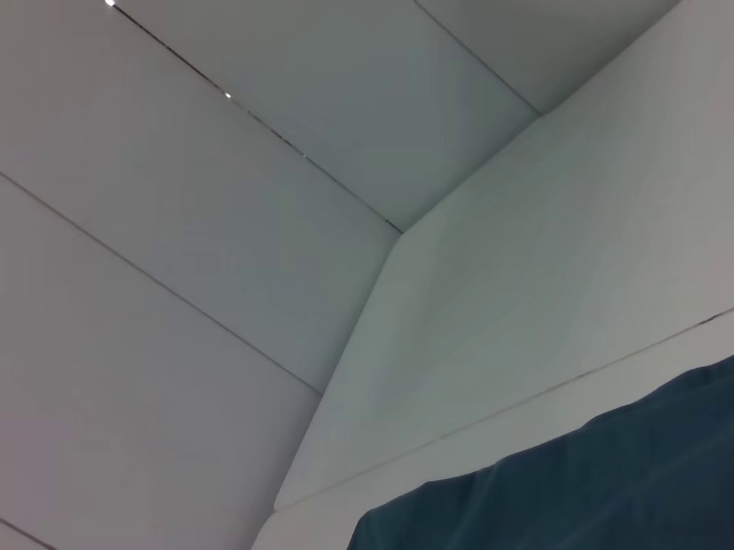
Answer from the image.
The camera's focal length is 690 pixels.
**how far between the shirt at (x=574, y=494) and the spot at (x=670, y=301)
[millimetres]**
about 156 mm

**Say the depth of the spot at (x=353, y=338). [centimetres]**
about 116 cm

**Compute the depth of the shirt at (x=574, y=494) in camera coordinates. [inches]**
about 18 in

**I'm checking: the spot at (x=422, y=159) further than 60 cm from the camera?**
yes

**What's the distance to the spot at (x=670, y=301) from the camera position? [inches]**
about 20 in

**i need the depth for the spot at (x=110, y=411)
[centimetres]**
about 95 cm

